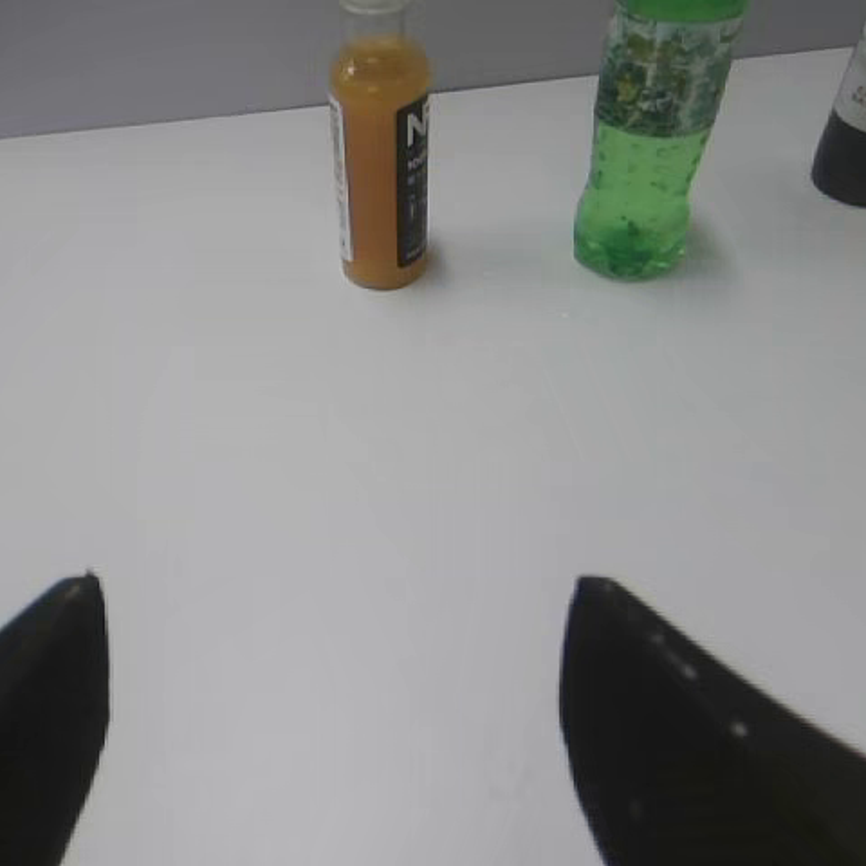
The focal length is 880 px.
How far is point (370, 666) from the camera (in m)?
0.33
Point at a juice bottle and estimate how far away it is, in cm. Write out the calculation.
Pixel: (379, 76)
Opposite edges: (336, 144), (426, 144)
Size in the image = 426 - 336 = 90 px
True size: about 4.3 cm
Depth = focal length * true size / size in the image = 880 * 4.3 / 90 = 42.0 cm
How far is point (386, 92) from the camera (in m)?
0.40
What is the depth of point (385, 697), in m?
0.32
